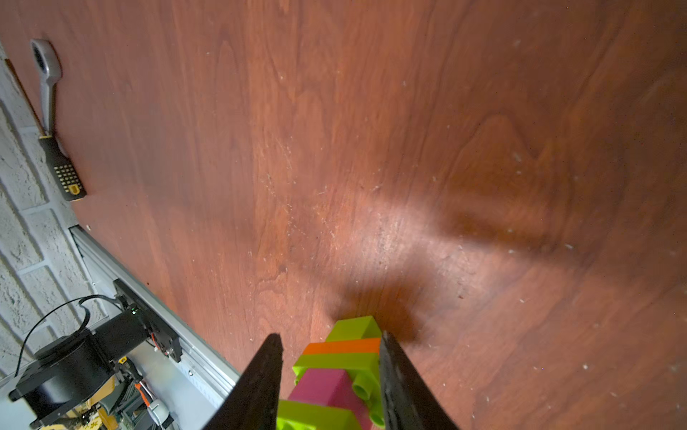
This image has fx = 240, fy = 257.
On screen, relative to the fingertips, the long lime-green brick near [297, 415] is lower.
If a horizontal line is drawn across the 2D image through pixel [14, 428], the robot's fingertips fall above it.
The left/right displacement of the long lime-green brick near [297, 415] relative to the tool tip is 1.6 cm to the left.
